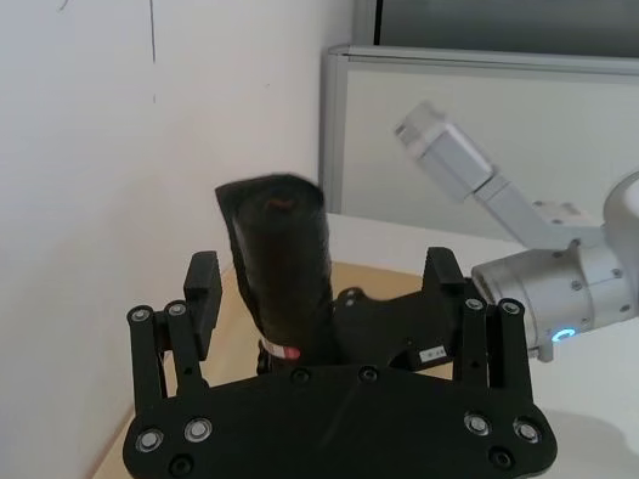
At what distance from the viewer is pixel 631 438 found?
0.43m

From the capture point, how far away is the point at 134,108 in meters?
0.29

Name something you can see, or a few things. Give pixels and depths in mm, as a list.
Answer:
- grey partition [503,124]: 701 mm

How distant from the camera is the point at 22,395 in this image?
0.25 metres

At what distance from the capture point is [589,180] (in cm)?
71.8

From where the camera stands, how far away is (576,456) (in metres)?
0.41

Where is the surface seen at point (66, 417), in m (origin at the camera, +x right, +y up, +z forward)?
(-0.155, -0.109, 0.290)

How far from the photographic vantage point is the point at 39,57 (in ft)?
0.69

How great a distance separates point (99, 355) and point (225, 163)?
20.4cm

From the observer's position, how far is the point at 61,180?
0.794 ft

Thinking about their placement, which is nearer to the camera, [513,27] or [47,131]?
[47,131]

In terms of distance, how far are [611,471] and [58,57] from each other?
19.48 inches

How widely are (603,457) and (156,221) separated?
0.41 m

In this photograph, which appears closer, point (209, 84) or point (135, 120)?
point (135, 120)

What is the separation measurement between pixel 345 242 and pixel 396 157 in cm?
17.5

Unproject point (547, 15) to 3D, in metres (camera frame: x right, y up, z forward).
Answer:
(0.444, 0.437, 0.918)

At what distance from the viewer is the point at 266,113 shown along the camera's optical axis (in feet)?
1.69

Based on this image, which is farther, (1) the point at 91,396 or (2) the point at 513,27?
(2) the point at 513,27
